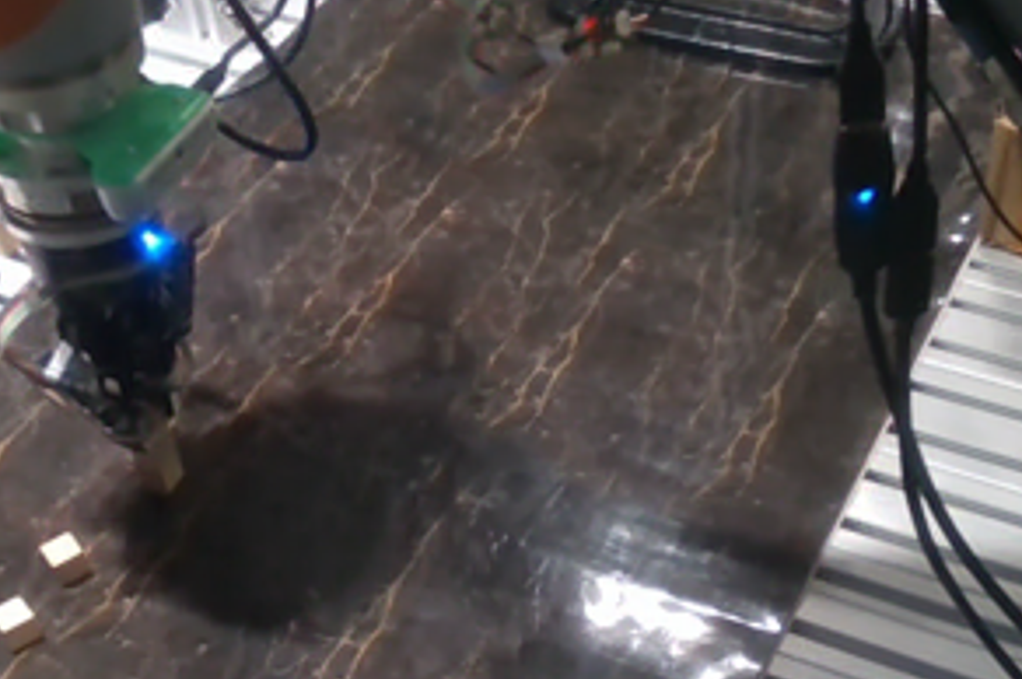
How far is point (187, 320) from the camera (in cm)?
97.0
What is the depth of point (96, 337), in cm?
89.1
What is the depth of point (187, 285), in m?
0.958
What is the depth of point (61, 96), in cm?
75.4
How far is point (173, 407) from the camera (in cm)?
99.5
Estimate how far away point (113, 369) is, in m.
0.926
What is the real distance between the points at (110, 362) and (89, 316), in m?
0.045
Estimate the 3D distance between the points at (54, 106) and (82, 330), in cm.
15.4
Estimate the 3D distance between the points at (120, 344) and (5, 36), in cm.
22.0
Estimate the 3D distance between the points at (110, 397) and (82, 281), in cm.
9.7
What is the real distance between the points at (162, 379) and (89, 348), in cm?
9.0
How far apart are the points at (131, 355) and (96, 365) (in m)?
0.025
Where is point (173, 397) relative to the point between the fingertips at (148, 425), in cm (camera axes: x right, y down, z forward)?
1.6, -1.7, -0.5
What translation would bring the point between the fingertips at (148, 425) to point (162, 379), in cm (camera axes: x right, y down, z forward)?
1.2, -2.7, -1.5
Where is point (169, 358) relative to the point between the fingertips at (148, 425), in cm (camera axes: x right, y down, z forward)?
1.9, -3.8, -2.6
